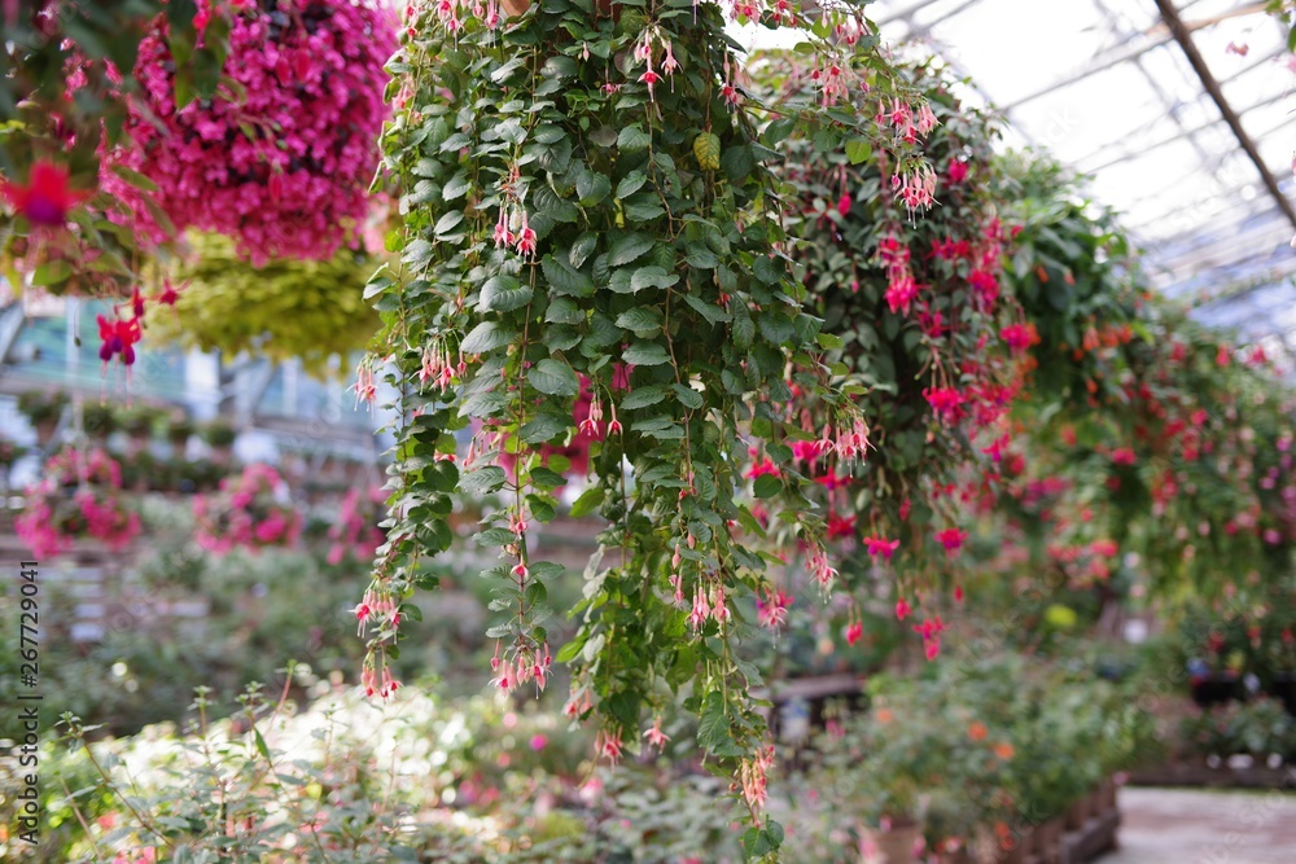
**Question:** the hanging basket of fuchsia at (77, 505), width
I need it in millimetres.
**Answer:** around 460 millimetres

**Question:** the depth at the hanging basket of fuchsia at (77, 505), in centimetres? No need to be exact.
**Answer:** around 484 centimetres

